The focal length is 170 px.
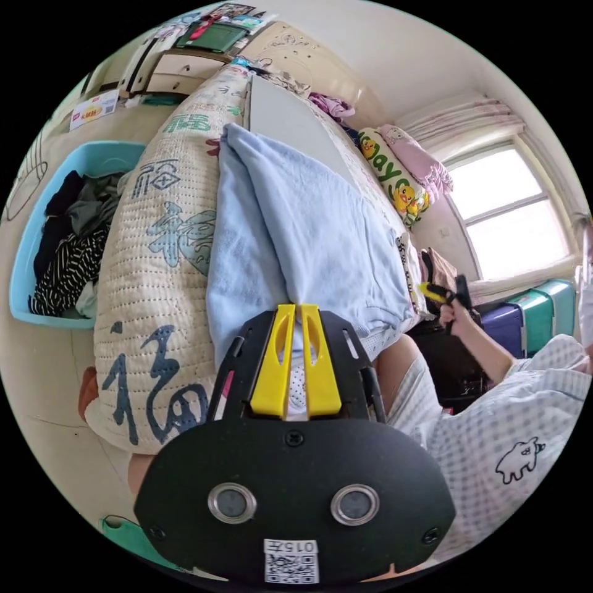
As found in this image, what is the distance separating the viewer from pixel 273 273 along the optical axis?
0.200 meters

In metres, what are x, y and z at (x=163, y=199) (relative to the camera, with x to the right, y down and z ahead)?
(-0.166, -0.127, 0.151)

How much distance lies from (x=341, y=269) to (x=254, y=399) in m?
0.243

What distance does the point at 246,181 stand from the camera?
0.684 feet

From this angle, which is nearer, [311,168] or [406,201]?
[311,168]

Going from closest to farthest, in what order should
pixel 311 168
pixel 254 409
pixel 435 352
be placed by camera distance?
1. pixel 254 409
2. pixel 311 168
3. pixel 435 352

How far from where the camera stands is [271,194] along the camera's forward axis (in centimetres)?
20.5

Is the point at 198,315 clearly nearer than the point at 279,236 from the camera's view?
Yes

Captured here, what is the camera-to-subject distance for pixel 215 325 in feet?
0.473

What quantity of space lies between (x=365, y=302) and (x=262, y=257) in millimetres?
219

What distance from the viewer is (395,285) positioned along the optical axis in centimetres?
47.1

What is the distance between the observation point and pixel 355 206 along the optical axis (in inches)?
14.90

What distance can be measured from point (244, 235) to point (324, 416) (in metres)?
0.190

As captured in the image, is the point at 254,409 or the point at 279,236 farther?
the point at 279,236

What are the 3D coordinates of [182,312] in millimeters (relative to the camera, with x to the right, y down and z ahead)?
(-107, 9, 140)

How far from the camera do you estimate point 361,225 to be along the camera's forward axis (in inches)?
15.02

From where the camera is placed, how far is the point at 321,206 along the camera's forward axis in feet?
0.889

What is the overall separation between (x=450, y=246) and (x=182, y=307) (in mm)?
2308

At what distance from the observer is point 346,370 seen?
2.93 inches

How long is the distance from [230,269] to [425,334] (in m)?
1.477

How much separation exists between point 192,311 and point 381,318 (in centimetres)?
35.9

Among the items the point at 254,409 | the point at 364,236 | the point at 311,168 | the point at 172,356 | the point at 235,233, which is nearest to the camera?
the point at 254,409

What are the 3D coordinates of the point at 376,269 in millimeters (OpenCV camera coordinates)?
(197, -81, 404)
